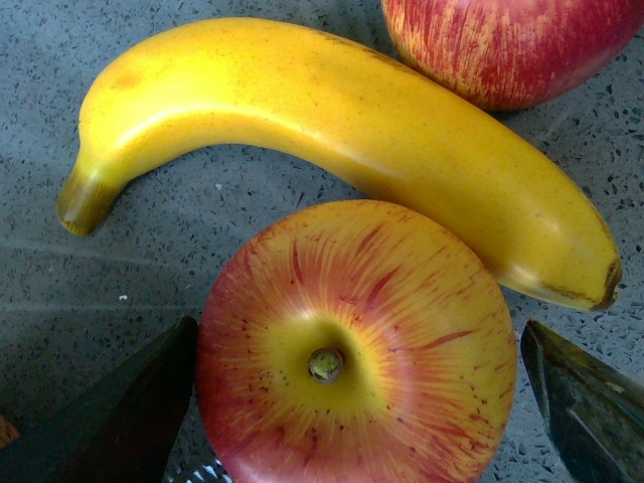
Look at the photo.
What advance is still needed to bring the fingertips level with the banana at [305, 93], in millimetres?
around 42 mm
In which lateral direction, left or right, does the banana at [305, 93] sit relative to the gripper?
left
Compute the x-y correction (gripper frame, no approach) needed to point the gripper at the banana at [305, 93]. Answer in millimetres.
13 mm left, 51 mm up
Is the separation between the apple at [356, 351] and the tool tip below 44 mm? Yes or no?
yes
